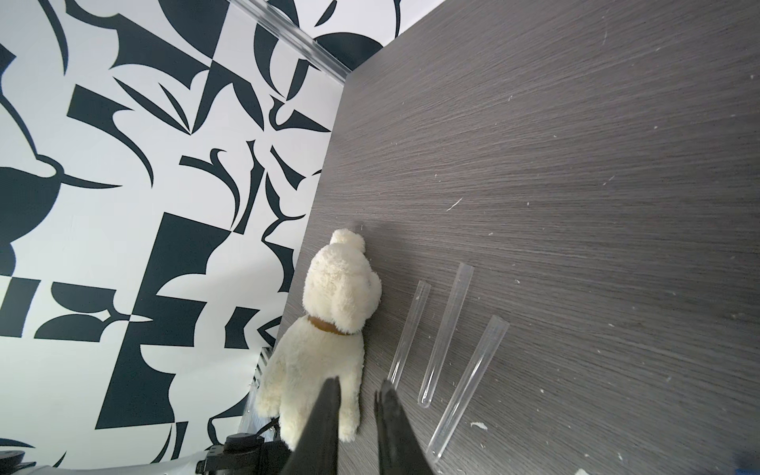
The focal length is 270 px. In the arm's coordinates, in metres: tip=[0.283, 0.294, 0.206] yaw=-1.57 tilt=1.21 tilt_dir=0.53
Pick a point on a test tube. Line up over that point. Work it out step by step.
Test tube: at (465, 271)
Going straight down, the gripper lands at: (576, 392)
Error right in the image ≈ -0.072 m
Error up in the image ≈ 0.110 m
Image right, in the arm's axes = (cos(yaw), sin(yaw)) = (cos(-1.57), sin(-1.57)) = (0.001, -1.000)
Image up, in the arm's axes = (-sin(yaw), cos(yaw)) = (1.000, 0.001)
Move = error right * image right + error up * image up = -0.072 * (0.001, -1.000) + 0.110 * (1.000, 0.001) = (0.110, 0.072) m
Goal = tip + move = (0.283, 0.294) + (0.110, 0.072) = (0.393, 0.366) m
Length of the move = sqrt(0.110^2 + 0.072^2) = 0.131 m
Lined up before moving (within 0.02 m)? 0.131 >= 0.02, so no
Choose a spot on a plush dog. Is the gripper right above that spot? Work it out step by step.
Plush dog: at (320, 347)
Going straight down, the gripper lands at: (576, 392)
Error right in the image ≈ -0.234 m
Error up in the image ≈ 0.043 m
Image right, in the arm's axes = (cos(yaw), sin(yaw)) = (cos(-1.57), sin(-1.57)) = (0.001, -1.000)
Image up, in the arm's axes = (-sin(yaw), cos(yaw)) = (1.000, 0.001)
Move = error right * image right + error up * image up = -0.234 * (0.001, -1.000) + 0.043 * (1.000, 0.001) = (0.043, 0.234) m
Goal = tip + move = (0.283, 0.294) + (0.043, 0.234) = (0.326, 0.528) m
Length of the move = sqrt(0.043^2 + 0.234^2) = 0.238 m
Lined up (within 0.02 m)? 0.238 >= 0.02, so no
